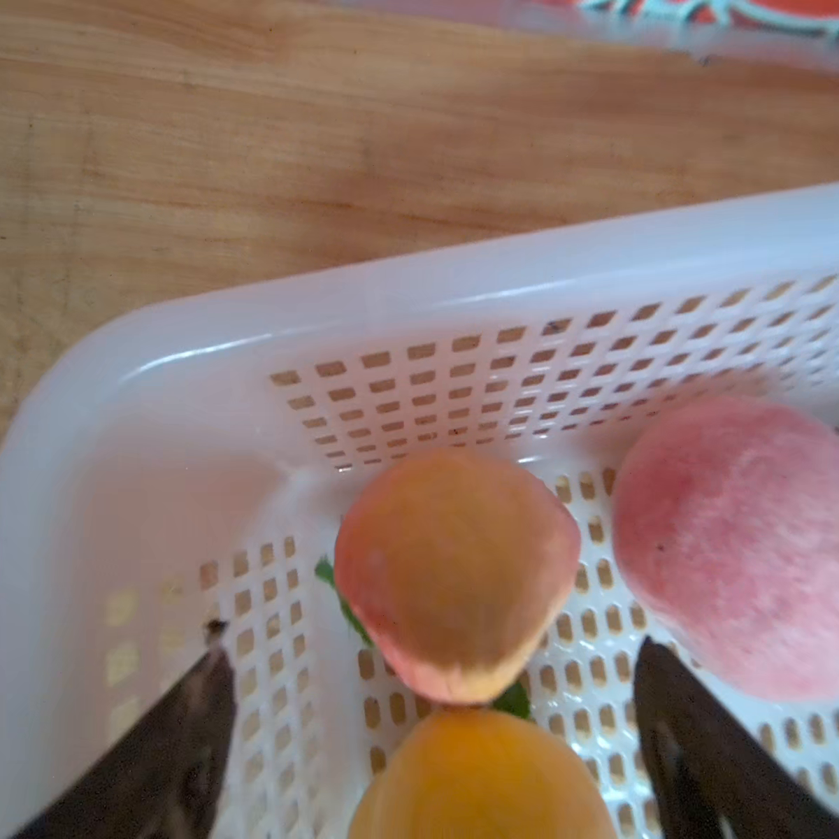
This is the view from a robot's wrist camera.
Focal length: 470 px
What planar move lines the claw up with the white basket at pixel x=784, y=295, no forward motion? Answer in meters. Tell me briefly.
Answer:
That's 0.086 metres to the right and 0.060 metres up.
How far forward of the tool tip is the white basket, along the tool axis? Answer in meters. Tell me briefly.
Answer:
0.046 metres from the fingertips.
